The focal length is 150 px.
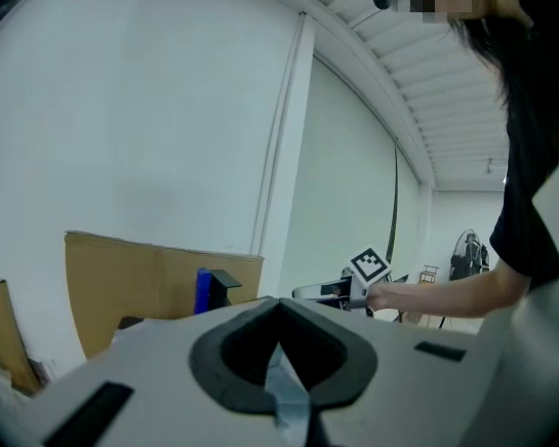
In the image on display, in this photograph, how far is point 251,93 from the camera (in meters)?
0.486

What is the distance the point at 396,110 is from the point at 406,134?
0.520 metres

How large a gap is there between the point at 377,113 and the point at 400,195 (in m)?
1.132

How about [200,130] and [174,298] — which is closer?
[174,298]

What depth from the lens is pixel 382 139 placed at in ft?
4.746

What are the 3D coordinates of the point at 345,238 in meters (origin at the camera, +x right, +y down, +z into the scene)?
(0.490, 0.111, 1.104)

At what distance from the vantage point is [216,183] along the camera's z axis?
451 millimetres

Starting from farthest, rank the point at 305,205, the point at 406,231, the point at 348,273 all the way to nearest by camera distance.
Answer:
the point at 406,231 → the point at 305,205 → the point at 348,273

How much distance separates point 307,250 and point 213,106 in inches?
32.26

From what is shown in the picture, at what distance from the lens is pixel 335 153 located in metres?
0.990

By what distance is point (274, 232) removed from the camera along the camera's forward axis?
0.537 metres

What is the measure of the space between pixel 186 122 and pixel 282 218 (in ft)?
1.477

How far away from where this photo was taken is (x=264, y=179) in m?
0.529

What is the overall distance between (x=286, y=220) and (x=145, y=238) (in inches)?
17.87

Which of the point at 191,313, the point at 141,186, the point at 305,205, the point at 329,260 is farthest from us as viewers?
the point at 329,260

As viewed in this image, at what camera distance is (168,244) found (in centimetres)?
38.1

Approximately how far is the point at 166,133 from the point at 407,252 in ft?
11.015

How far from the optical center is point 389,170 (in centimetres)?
156.4

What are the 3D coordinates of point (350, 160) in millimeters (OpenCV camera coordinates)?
(545, -487, 1090)

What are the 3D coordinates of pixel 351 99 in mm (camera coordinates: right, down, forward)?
(650, -1116, 1110)

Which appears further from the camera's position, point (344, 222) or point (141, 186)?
point (344, 222)

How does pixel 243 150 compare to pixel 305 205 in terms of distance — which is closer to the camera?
pixel 243 150

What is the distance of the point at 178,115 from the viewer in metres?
0.367
